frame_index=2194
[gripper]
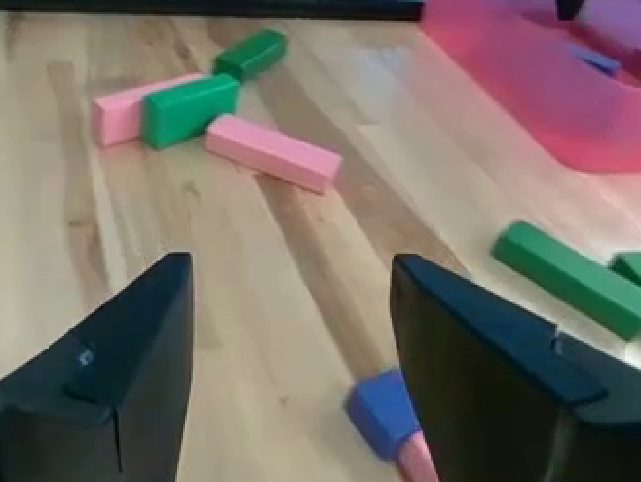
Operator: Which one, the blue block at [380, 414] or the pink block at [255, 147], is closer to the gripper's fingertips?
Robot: the blue block
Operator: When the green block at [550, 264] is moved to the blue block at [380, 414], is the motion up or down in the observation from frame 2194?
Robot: down
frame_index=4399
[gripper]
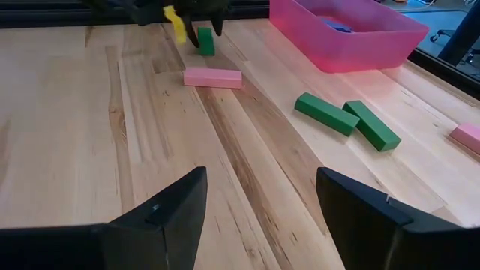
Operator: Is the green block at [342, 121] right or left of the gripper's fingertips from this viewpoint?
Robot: right
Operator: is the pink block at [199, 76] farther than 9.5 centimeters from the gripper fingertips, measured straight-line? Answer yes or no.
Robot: yes
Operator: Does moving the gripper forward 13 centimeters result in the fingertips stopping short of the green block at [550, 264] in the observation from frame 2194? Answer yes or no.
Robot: yes
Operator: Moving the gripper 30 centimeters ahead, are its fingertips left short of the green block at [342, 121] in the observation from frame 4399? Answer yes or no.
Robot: no
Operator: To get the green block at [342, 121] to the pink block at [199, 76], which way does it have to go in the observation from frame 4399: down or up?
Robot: up
